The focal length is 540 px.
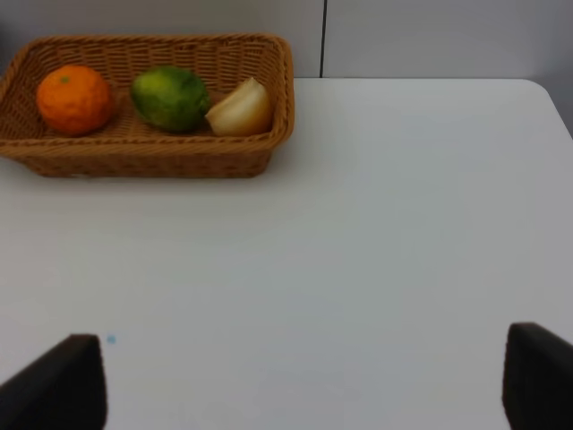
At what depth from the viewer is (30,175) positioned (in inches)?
21.90

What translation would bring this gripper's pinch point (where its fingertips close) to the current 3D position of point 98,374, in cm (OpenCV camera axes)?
(-4.5, 0.3, -0.3)

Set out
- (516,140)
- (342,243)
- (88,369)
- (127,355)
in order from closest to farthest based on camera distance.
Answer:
1. (88,369)
2. (127,355)
3. (342,243)
4. (516,140)

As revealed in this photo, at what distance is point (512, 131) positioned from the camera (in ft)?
1.988

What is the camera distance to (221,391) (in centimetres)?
38.9

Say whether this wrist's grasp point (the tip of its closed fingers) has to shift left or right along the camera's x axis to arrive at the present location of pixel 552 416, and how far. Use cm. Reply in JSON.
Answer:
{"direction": "right", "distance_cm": 4.4}

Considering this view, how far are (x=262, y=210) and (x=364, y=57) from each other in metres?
0.266

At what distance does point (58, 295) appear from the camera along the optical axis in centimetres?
45.0

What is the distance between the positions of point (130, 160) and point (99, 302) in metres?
0.140

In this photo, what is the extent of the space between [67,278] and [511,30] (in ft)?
1.813

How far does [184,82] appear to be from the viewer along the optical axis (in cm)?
54.0

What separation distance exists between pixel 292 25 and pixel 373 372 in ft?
1.352

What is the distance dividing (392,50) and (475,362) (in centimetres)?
40.0

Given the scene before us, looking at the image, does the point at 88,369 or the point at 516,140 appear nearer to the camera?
the point at 88,369

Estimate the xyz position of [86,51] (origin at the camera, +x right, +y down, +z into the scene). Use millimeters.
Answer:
(-223, -188, 610)

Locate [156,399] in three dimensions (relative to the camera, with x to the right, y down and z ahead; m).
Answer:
(-0.092, 0.128, 0.385)

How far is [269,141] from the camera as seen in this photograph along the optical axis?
19.14 inches

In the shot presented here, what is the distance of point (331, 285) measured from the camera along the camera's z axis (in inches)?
17.91

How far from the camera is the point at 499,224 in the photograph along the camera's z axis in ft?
1.653

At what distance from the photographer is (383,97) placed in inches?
25.90

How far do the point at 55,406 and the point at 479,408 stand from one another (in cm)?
34.6

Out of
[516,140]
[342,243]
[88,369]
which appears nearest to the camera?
[88,369]

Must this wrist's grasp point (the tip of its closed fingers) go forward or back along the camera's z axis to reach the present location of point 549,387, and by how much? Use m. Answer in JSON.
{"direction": "back", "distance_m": 0.020}

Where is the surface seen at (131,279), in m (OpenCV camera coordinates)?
(-0.131, 0.052, 0.460)

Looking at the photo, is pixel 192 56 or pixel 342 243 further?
pixel 192 56

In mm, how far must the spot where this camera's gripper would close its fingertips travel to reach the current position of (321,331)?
309
